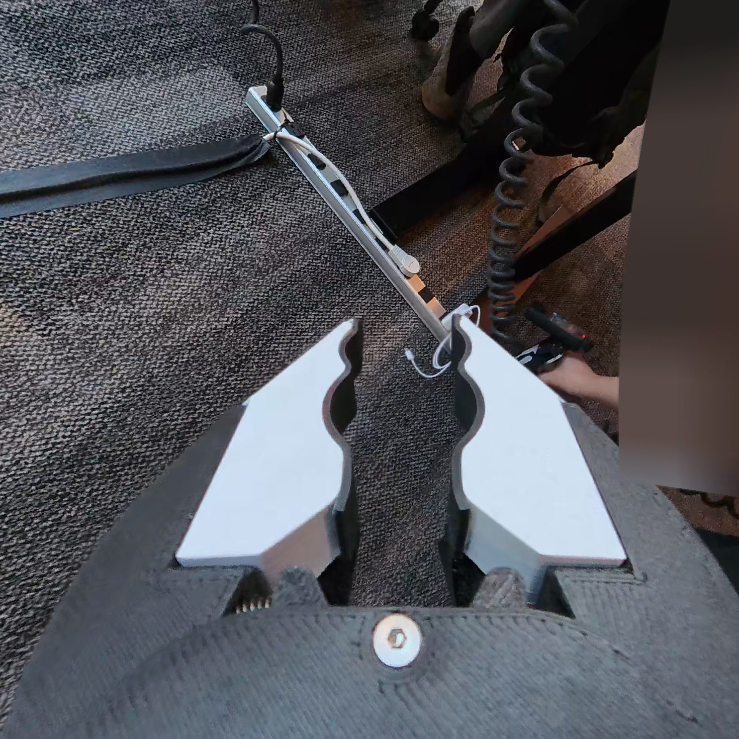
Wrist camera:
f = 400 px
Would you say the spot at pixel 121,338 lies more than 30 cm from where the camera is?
Yes

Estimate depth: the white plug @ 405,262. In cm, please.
It's roughly 73.2 cm from the lens.

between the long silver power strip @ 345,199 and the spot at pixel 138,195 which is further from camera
My answer is the long silver power strip @ 345,199.

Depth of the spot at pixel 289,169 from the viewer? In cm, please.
The depth is 75.2 cm.

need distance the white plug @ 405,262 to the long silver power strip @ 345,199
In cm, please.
Approximately 15.9 cm.

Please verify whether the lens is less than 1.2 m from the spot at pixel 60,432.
Yes

